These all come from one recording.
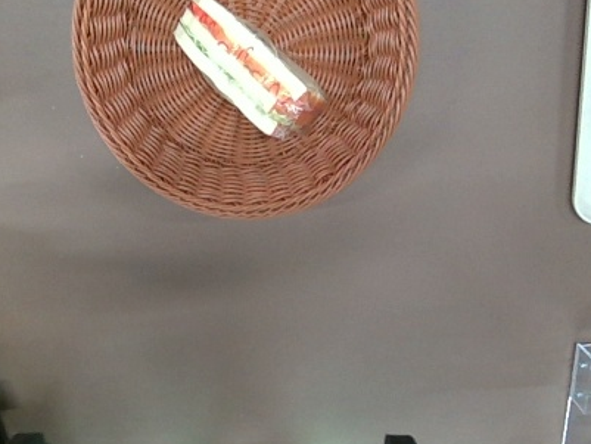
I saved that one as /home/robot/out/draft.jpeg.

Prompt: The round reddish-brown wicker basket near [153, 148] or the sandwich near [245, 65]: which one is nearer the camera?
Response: The sandwich.

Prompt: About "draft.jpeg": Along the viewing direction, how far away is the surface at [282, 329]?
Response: Approximately 64.6 cm.

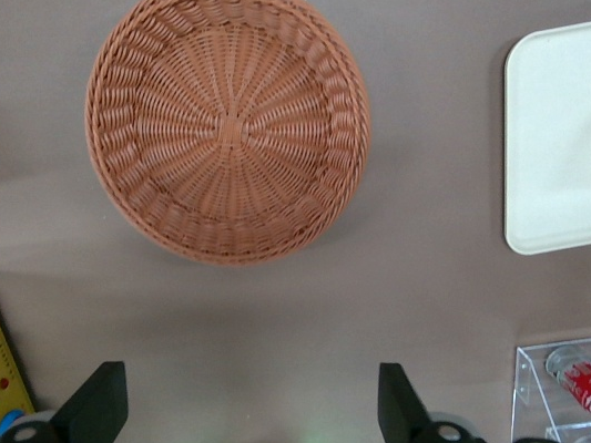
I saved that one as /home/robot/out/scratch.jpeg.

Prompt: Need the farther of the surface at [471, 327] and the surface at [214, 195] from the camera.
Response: I think the surface at [471, 327].

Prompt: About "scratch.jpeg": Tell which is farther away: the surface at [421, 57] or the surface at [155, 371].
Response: The surface at [155, 371] is more distant.

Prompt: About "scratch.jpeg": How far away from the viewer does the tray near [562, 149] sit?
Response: Depth: 52.3 cm.

